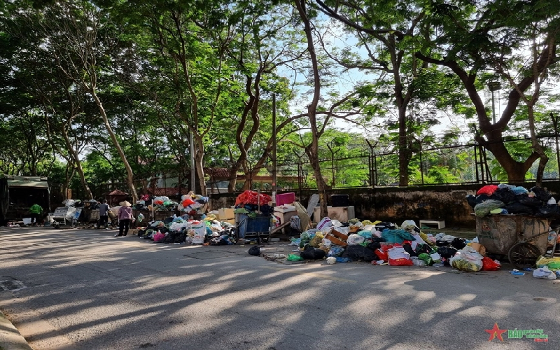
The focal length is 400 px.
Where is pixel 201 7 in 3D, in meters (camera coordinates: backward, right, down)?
(-13.38, -2.61, -5.56)

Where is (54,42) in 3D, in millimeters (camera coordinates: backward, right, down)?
(-19766, -11026, -6499)

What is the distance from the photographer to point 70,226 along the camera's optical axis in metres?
24.1

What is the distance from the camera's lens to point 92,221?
24.4 m

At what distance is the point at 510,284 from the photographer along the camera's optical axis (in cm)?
628

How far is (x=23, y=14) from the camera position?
61.2 feet

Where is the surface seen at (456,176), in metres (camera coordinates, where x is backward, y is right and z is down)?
(-21.62, 9.44, 0.06)

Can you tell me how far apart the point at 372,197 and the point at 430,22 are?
243 inches

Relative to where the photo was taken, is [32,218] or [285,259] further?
[32,218]

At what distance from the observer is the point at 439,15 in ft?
38.4

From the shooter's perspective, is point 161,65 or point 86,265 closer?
point 86,265

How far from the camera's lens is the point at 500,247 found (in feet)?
25.9

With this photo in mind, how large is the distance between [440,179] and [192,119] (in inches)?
510

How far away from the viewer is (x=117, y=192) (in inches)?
1020

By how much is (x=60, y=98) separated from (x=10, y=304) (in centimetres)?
2340

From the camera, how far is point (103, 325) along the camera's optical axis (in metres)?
4.62

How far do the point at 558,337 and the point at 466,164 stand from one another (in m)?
17.2

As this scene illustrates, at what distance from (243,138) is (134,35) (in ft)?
39.3

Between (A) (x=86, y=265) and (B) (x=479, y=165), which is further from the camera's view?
(B) (x=479, y=165)

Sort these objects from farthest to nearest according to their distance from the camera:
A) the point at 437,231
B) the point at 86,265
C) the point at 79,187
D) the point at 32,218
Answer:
the point at 79,187 > the point at 32,218 > the point at 437,231 > the point at 86,265

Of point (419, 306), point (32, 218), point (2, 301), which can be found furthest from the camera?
point (32, 218)

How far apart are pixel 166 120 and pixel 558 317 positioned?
24.4 meters

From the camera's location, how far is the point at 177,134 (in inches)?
1084
